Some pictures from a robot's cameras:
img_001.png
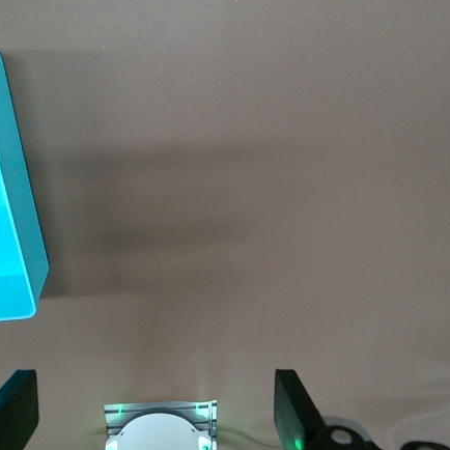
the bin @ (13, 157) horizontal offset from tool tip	18.7 cm to the left
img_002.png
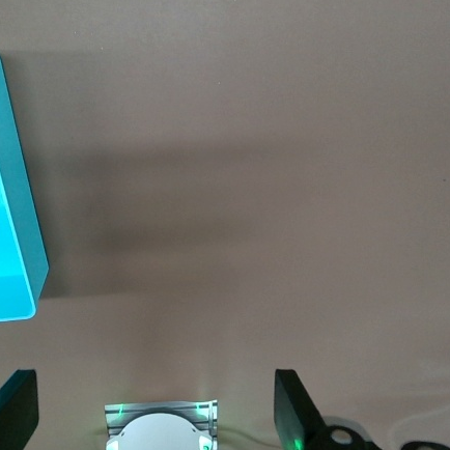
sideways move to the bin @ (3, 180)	17.8 cm to the left
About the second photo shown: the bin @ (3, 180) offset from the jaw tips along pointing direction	26.5 cm
